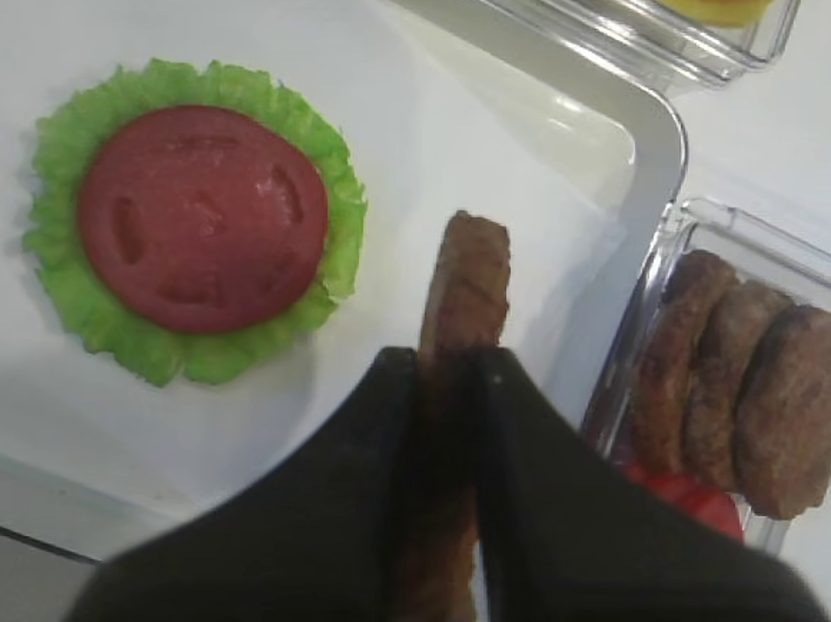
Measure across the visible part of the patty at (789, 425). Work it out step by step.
Actual size ≈ 8.7 cm
Opposite edges: (765, 515), (821, 310)
Apparent size = √((821 − 765)² + (515 − 310)²) = 213 px
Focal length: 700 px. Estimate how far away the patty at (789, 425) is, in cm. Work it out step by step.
Distance from the camera = focal length × actual size ÷ apparent size = 700 × 8.7 ÷ 213 = 28.6 cm
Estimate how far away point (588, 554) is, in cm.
5.8
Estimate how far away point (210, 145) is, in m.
0.254
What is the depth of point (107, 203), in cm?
24.5
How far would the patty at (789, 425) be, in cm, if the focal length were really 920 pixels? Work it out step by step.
Distance from the camera = focal length × actual size ÷ apparent size = 920 × 8.7 ÷ 213 = 37.6 cm
